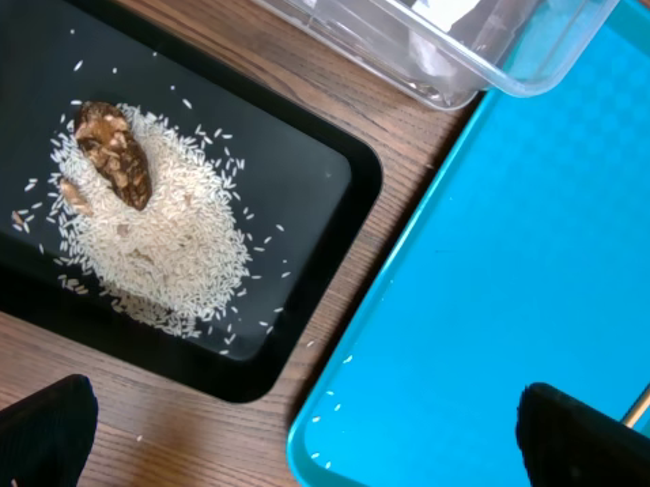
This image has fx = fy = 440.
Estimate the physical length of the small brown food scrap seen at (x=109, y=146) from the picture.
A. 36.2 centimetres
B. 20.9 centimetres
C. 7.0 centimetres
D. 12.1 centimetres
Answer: C
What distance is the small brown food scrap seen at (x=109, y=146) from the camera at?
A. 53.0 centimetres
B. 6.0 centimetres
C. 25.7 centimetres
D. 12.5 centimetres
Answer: C
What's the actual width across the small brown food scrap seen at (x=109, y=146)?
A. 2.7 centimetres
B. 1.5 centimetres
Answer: A
